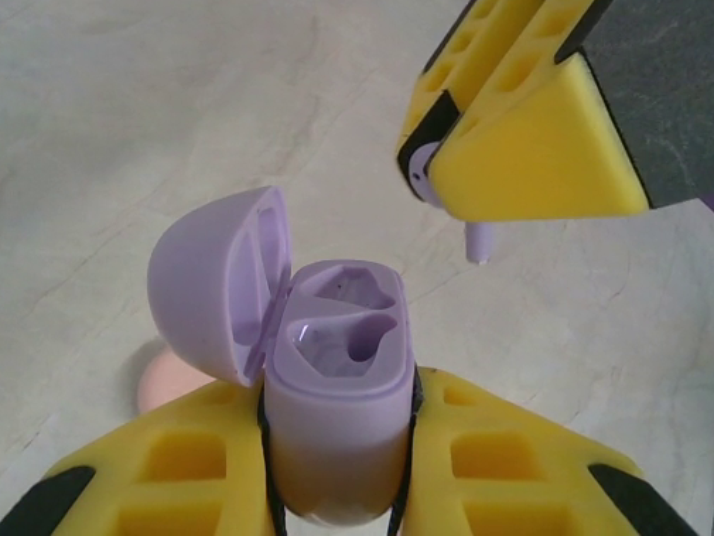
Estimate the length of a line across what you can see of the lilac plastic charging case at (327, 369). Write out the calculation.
Real span ≈ 4.7 cm
Edge pixels: (206, 203), (402, 472)
Span in pixels = sqrt((402 - 206)^2 + (472 - 203)^2) = 333 px
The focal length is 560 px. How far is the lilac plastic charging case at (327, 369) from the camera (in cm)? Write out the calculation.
Distance = focal length * real span / span in pixels = 560 * 4.7 / 333 = 7.9 cm
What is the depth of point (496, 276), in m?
0.40
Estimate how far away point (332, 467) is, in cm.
6.9
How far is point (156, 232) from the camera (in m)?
0.31
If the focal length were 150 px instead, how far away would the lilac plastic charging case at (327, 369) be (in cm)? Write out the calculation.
Distance = focal length * real span / span in pixels = 150 * 4.7 / 333 = 2.1 cm
